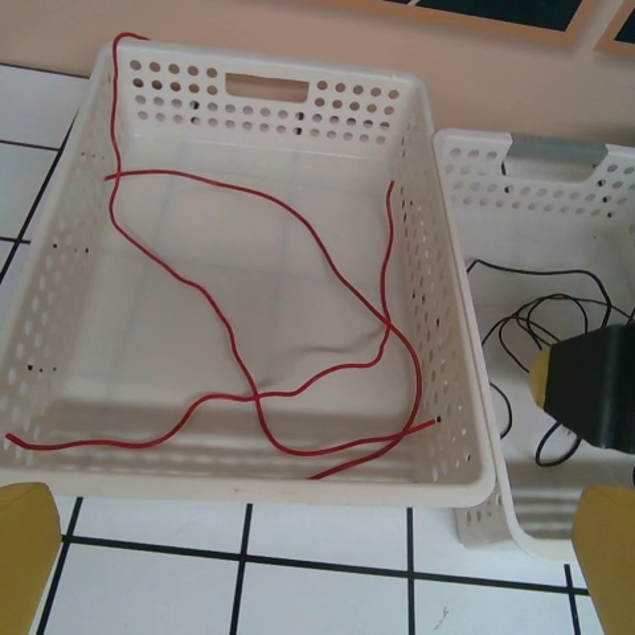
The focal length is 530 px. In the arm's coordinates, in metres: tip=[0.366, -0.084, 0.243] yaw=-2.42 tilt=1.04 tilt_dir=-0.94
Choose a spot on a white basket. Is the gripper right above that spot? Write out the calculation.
White basket: at (109, 347)
Going straight down, the gripper lands at: (248, 606)
Offset right in the picture ≈ -0.104 m
Offset up in the picture ≈ 0.154 m
Picture right, in the arm's axes = (cos(yaw), sin(yaw)) = (cos(-2.42), sin(-2.42)) = (-0.751, -0.661)
Picture up, in the arm's axes = (-sin(yaw), cos(yaw)) = (0.661, -0.751)
Move = offset right × picture right + offset up × picture up = -0.104 × (-0.751, -0.661) + 0.154 × (0.661, -0.751) = (0.180, -0.047) m
Goal = tip + move = (0.366, -0.084) + (0.180, -0.047) = (0.546, -0.131) m
Length of the move = √(0.180² + (-0.047)²) = 0.186 m
Lined up (within 0.02 m)? 0.186 ≥ 0.02, so no
